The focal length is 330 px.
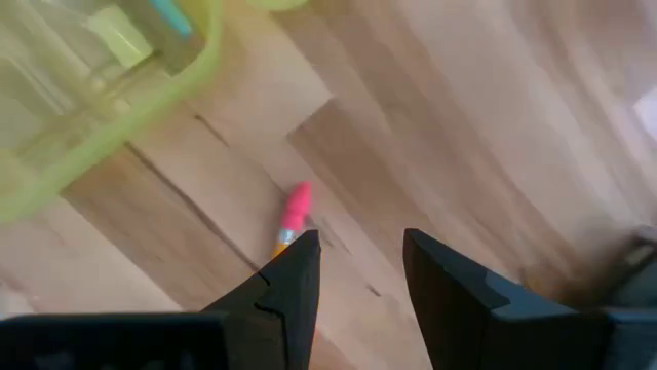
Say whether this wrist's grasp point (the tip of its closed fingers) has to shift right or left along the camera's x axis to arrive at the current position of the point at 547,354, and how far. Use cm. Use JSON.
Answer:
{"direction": "right", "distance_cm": 1.8}

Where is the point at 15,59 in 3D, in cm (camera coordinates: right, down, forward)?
(-14.1, -5.6, 14.6)

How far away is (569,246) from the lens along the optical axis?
204 mm

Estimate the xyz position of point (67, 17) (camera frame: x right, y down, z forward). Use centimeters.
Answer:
(-11.8, -7.4, 14.5)

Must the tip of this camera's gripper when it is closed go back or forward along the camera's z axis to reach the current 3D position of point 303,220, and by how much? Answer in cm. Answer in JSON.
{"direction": "forward", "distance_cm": 6.7}

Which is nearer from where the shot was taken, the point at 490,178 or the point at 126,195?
the point at 126,195

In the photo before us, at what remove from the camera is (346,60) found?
0.548 ft

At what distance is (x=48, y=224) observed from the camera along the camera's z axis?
6.31 inches

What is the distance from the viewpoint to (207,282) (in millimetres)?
176

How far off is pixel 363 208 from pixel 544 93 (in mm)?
120

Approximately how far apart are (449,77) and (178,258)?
0.17m

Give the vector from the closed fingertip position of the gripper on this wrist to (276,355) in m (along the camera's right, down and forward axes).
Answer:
(-0.020, 0.010, -0.054)

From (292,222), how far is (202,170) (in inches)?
2.05

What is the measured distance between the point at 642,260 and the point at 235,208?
239mm

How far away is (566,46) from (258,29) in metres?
0.17

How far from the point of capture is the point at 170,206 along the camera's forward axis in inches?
6.57

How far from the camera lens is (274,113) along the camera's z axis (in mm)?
166

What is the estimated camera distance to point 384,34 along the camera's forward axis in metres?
0.17

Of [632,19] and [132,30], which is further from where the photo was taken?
[632,19]

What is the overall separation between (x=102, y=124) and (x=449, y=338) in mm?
170

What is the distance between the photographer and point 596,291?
0.21 m

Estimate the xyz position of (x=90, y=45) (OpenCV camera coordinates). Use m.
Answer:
(-0.110, -0.063, 0.148)

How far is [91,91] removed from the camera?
0.15 m

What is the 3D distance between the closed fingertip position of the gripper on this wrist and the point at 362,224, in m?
0.07
